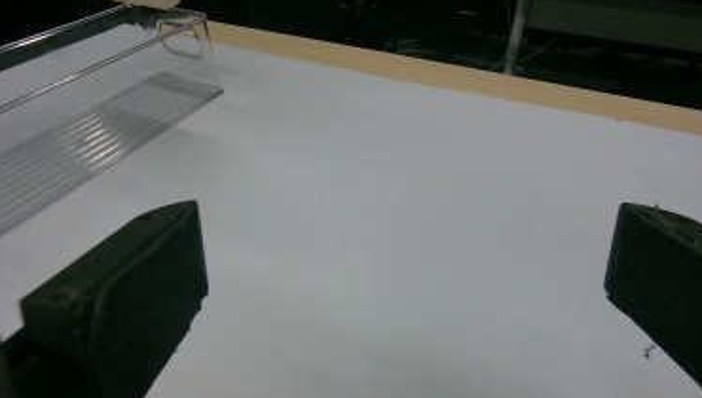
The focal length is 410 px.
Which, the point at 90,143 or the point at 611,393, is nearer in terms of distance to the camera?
the point at 611,393

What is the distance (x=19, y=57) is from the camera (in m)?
0.337

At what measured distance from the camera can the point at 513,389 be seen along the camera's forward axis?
184 millimetres

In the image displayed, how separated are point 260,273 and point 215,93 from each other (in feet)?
0.751

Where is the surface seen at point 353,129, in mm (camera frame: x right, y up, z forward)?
(3, 58, 344)

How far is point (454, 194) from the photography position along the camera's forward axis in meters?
0.280

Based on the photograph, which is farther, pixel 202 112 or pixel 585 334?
pixel 202 112

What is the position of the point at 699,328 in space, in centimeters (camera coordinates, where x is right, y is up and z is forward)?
(5.9, -2.2, 6.8)

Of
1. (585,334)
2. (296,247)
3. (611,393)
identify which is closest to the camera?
(611,393)

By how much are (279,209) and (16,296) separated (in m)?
0.154

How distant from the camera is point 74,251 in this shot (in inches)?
10.28

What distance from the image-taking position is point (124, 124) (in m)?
0.368

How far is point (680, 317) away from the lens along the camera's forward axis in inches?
2.81

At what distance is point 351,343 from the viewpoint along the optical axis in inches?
8.09

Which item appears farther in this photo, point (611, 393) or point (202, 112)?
point (202, 112)

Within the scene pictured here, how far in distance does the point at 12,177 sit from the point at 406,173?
298 mm

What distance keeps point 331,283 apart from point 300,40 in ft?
1.316

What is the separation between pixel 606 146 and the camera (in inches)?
12.14

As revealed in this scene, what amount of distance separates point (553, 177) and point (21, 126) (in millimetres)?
447

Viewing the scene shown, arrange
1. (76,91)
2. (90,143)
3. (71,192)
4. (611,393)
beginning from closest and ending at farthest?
(611,393)
(71,192)
(90,143)
(76,91)

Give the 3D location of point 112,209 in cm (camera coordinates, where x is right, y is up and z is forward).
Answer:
(-16.3, -0.7, 28.7)

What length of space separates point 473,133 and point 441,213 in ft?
0.321

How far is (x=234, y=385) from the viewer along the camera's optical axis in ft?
0.637
